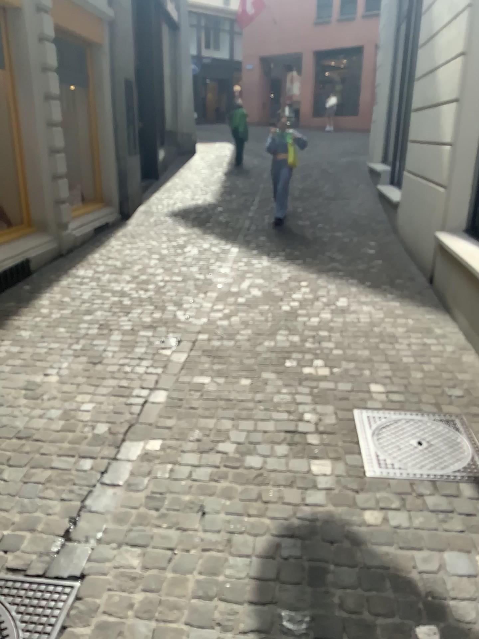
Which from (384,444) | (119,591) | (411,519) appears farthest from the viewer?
(384,444)

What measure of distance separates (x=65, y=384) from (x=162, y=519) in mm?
1387

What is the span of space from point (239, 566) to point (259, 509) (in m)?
0.32

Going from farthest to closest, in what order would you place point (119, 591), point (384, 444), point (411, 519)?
point (384, 444), point (411, 519), point (119, 591)

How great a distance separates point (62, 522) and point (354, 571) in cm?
118

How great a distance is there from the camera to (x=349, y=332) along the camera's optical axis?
4035 millimetres

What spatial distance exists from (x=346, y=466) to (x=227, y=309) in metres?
2.32

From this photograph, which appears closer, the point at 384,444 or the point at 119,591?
the point at 119,591

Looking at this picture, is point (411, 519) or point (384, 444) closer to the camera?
point (411, 519)

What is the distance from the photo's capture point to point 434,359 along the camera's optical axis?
3541 millimetres

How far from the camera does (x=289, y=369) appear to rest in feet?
11.4

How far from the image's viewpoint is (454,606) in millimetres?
1752

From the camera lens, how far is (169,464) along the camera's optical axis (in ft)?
8.25

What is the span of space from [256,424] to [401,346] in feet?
4.76

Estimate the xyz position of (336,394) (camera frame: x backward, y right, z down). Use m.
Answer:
(-3.14, 0.59, 0.49)

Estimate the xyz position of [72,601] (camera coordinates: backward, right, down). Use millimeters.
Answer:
(-1794, -572, 995)

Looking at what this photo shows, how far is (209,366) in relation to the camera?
11.5ft

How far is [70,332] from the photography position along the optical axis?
13.3 ft

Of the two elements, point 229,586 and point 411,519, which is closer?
point 229,586

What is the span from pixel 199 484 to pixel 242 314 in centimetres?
223

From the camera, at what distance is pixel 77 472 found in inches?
96.7

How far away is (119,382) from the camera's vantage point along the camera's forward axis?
3293 mm

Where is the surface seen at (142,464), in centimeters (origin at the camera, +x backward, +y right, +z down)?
(-252, -47, 73)
